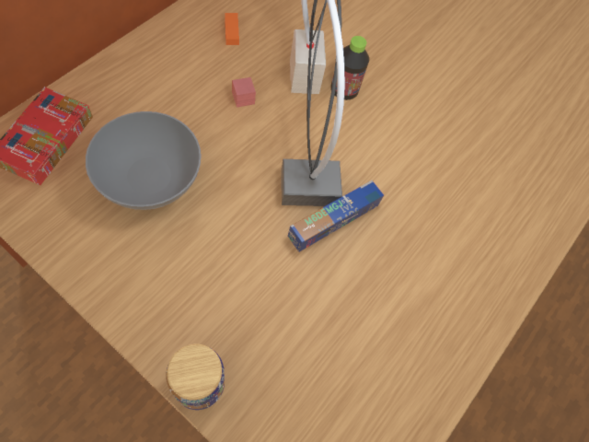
The 3D distance between the block at (243,92) and the surface at (404,235) comes to four hundred fourteen millimetres.
Of the two, the surface at (437,25) and the block at (243,92), the farther is the surface at (437,25).
As far as I can tell, the bowl at (143,160) is nine hundred fifty-five millimetres from the camera.
